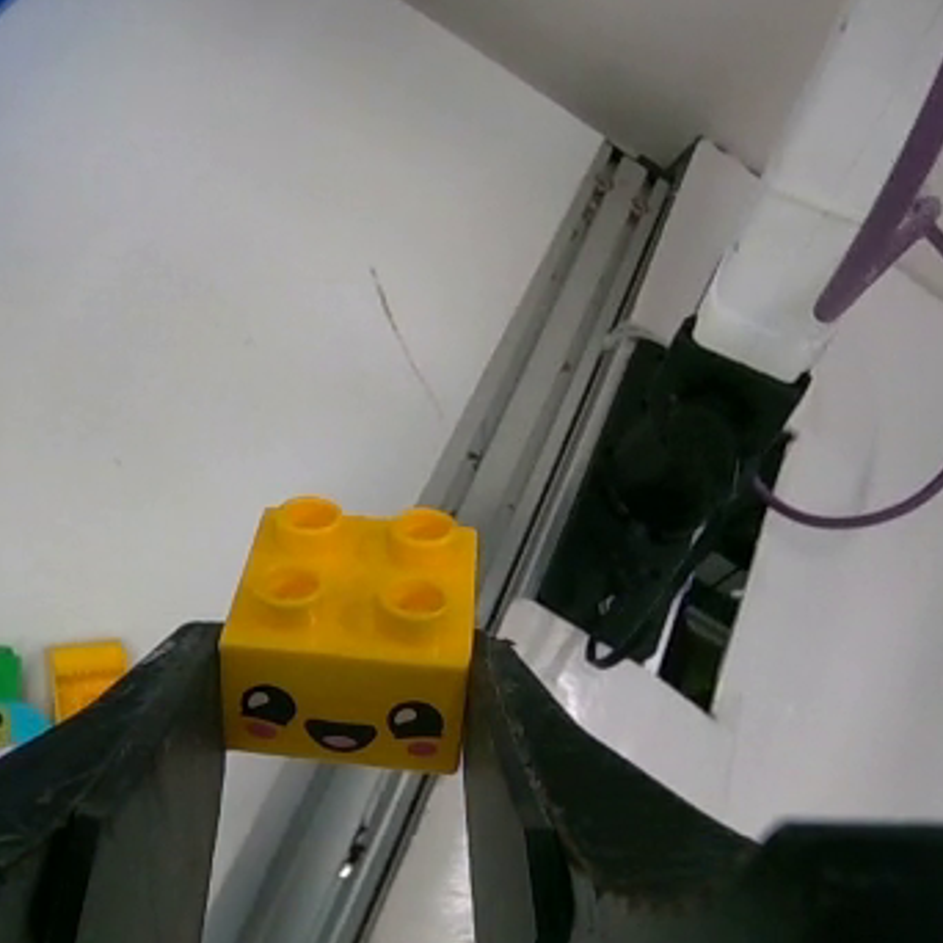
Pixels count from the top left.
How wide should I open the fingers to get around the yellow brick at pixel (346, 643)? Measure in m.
0.031 m
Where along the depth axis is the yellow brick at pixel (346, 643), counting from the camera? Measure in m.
0.137 m
